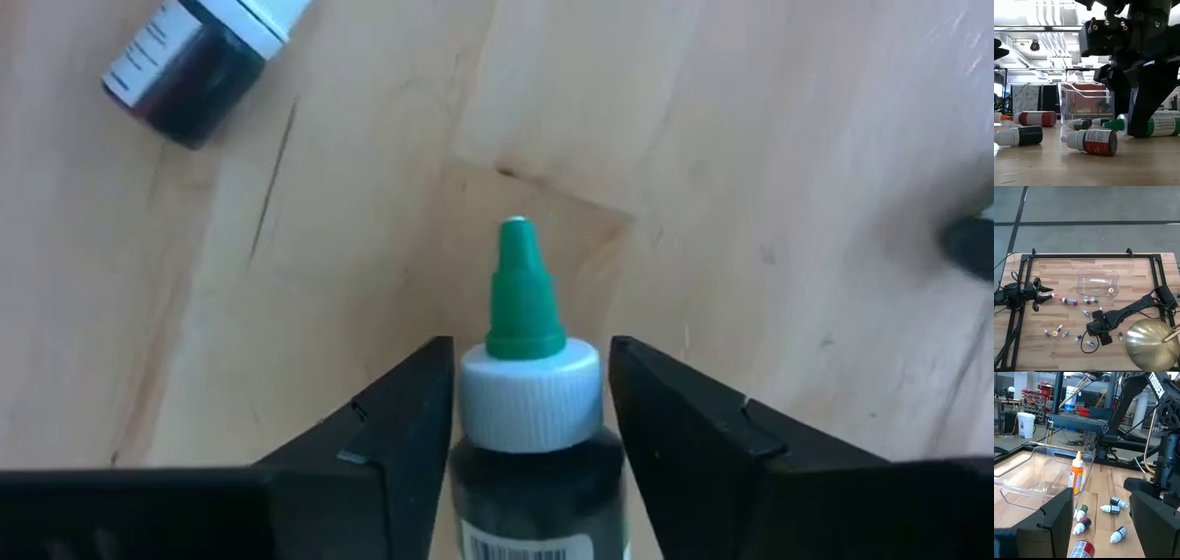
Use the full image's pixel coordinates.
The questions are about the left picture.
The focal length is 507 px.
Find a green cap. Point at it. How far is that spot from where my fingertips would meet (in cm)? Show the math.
Where the fingertips would meet: at (544, 365), depth ≈ 10.9 cm
Green cap: at (526, 337), depth ≈ 9.0 cm
Forward = object depth - fingertip depth = 9.0 - 10.9 = -1.9 cm
Right of the fingertips ≈ -0.5 cm
Down from the fingertips ≈ -0.8 cm
Distance = √(forward² + right² + down²) = √((-1.9)² + (-0.5)² + (-0.8)²) = 2.1 cm
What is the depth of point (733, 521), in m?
0.064
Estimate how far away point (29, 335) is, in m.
0.107
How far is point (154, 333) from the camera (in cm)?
10.8
